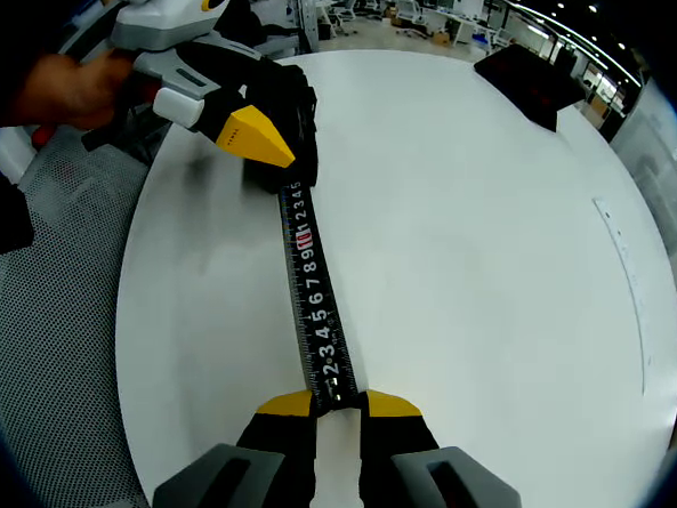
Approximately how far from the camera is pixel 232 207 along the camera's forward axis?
0.611ft

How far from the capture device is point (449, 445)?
0.102 metres

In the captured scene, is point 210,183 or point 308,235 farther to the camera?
point 210,183

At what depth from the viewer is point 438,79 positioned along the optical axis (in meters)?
0.279

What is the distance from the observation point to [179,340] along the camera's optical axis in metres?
0.138

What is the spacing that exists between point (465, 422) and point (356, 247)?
0.138 m

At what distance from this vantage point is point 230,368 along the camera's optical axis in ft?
0.426

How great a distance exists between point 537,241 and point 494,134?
147 millimetres

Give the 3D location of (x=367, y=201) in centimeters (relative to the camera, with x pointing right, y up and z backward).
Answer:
(2.1, 4.0, -17.9)

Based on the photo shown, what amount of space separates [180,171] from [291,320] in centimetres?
21.5

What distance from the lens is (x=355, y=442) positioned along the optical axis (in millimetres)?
107

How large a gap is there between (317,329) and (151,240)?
18.8 cm

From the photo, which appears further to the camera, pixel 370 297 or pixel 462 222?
pixel 462 222

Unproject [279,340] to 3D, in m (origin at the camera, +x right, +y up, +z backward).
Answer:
(-0.036, -0.052, -0.137)

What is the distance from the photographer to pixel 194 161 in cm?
22.4

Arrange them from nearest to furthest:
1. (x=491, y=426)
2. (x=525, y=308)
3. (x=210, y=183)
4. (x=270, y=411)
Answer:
1. (x=270, y=411)
2. (x=491, y=426)
3. (x=525, y=308)
4. (x=210, y=183)

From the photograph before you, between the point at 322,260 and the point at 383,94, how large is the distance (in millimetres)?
243

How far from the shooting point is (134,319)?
5.71 inches

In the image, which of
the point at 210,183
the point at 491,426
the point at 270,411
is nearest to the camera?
the point at 270,411

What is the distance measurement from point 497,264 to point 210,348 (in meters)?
0.211

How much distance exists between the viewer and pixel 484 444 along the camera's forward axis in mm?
98

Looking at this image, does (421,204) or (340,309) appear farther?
(421,204)

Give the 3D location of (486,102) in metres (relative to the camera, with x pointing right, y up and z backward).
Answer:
(0.217, 0.230, -0.255)
